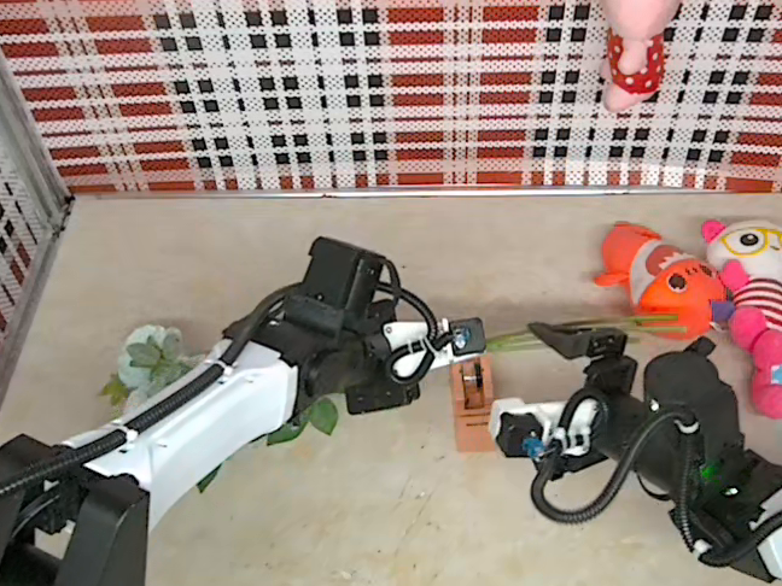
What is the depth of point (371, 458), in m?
0.98
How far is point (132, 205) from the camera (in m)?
1.28
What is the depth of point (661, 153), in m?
1.26
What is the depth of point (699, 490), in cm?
68.1
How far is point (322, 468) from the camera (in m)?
0.98
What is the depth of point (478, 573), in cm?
90.0
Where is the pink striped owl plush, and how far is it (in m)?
(764, 267), 1.063 m
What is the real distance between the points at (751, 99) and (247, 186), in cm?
71.1
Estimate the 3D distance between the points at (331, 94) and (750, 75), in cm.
54.6
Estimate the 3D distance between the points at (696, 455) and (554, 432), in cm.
11.2
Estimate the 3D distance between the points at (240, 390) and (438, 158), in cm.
72.1
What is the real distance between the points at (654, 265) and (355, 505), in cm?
44.1
